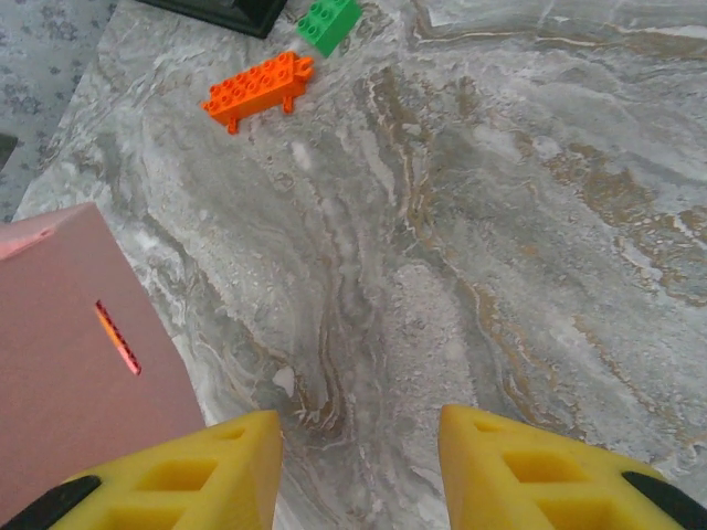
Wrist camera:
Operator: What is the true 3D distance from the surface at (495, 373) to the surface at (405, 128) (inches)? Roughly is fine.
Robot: approximately 7 inches
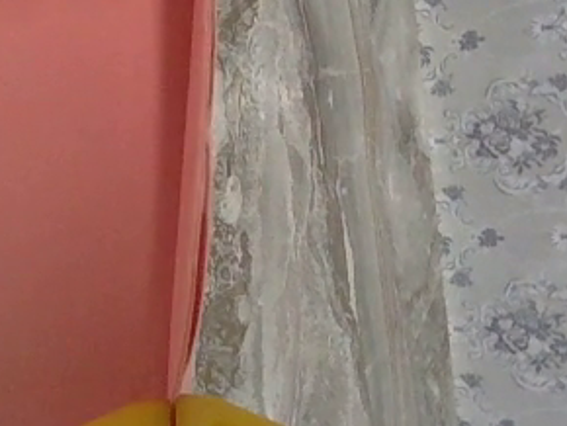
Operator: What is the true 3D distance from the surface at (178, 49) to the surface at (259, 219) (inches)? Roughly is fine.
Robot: approximately 7 inches
